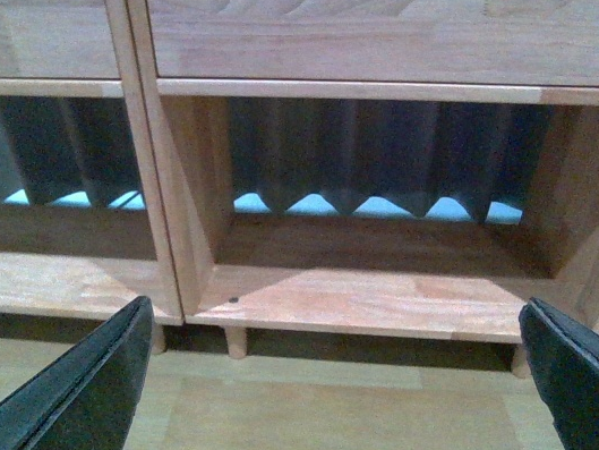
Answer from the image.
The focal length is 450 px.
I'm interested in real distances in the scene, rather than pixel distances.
**Question:** If I drew a straight line from pixel column 367, row 156 to pixel column 193, row 234, how long would it be? A rough figure will do.
**Answer:** 15 inches

**Question:** If I drew a straight line from pixel column 460, row 423 to pixel column 465, row 45, how long would it be? A rough figure will do.
**Answer:** 21 inches

**Question:** If I drew a straight line from pixel column 17, row 277 to pixel column 71, row 271, how long would it be? A rough figure will do.
**Answer:** 4 inches

**Question:** What depth would a depth sensor at the camera report for pixel column 71, row 271? A rough figure will do.
**Answer:** 30 inches

**Question:** By what amount is pixel column 511, row 266 deeper than pixel column 460, row 423? A rough figure will do.
**Answer:** 4 inches

**Question:** What's the distance from my viewpoint to pixel column 17, row 277? A rough figure will do.
**Answer:** 30 inches

**Question:** What's the distance to pixel column 193, row 234 from the camera position? A rough figure will do.
**Answer:** 26 inches

**Question:** Assess if pixel column 367, row 156 is at a larger distance from the camera than pixel column 465, row 45. Return a boolean.
**Answer:** True

